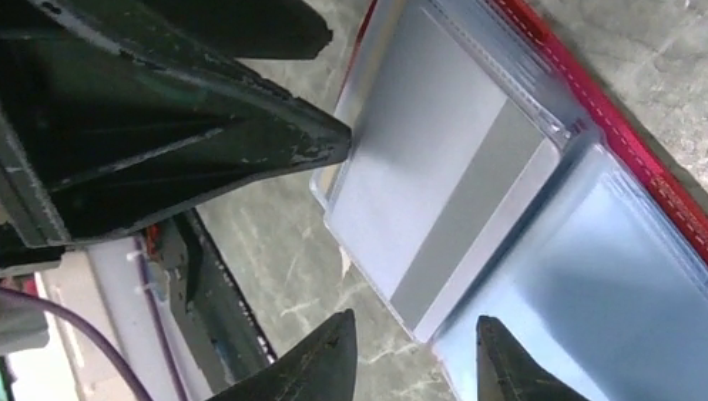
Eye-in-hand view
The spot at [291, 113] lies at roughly 16.9 centimetres from the camera.
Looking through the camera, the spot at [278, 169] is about 18.6 centimetres away.
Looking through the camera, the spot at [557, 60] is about 14.1 centimetres away.
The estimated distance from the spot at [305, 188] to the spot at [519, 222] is 14.2 centimetres.
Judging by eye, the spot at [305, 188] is 27.5 centimetres from the camera.
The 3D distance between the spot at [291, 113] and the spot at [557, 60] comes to 7.0 centimetres.
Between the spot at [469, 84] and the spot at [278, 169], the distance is 6.5 centimetres.
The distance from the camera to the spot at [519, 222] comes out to 14.7 centimetres.
